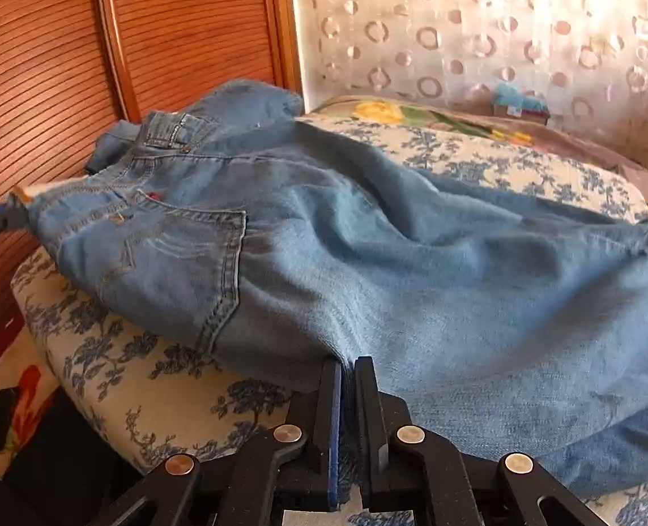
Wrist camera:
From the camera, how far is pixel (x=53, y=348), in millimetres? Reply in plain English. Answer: The depth of pixel (x=53, y=348) is 219 millimetres.
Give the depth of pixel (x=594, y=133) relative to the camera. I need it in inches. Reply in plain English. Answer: Along the camera's viewing axis, pixel (x=594, y=133) is 56.2 inches out.
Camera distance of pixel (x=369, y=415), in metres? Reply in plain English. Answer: The estimated depth of pixel (x=369, y=415) from the camera is 0.083 metres.
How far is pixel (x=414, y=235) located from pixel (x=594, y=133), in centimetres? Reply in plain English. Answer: The estimated distance from pixel (x=594, y=133) to pixel (x=414, y=235) is 202.1 centimetres.
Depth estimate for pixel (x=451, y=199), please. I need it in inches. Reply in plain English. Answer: The distance between the lens and pixel (x=451, y=199) is 9.5 inches.
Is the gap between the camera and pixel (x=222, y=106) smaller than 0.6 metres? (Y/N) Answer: Y
